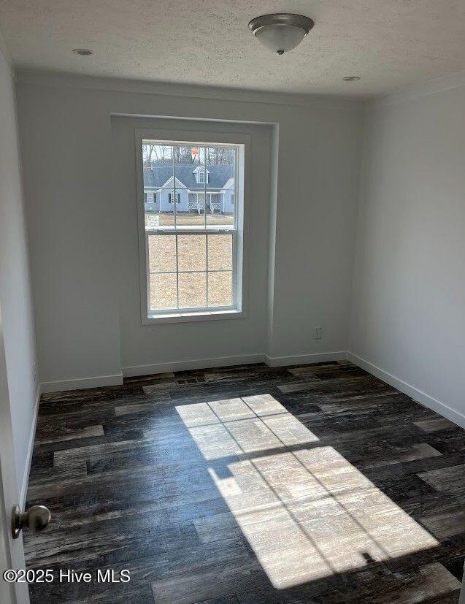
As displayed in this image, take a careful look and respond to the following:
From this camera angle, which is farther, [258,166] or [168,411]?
[258,166]

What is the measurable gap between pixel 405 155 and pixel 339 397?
2227mm

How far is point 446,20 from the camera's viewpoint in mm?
2377

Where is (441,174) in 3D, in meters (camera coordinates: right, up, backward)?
(1.67, 1.02, -3.65)

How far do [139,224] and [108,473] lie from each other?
2.22 metres

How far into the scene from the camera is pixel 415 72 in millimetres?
3418

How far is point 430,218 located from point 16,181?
3.24 meters

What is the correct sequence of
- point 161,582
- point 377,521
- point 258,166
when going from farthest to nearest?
point 258,166 > point 377,521 > point 161,582

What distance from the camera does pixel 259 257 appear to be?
4699 millimetres

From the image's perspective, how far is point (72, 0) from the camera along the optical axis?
2.18 metres

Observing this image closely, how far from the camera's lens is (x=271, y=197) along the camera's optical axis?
455 centimetres

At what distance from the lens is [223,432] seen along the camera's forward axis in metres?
3.46

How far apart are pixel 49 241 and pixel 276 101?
2.42m

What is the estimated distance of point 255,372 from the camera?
468 centimetres

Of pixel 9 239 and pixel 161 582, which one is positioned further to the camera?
pixel 9 239

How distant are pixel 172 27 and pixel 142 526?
8.95ft

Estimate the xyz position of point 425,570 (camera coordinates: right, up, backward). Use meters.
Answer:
(0.92, -1.28, -2.18)

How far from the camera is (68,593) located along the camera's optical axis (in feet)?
6.70

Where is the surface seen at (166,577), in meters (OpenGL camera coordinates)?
(-0.31, -1.28, -2.13)

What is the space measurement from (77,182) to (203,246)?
1.32 m

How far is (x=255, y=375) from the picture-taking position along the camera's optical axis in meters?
4.59

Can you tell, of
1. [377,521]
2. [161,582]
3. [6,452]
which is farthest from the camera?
[377,521]

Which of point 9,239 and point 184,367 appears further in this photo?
point 184,367
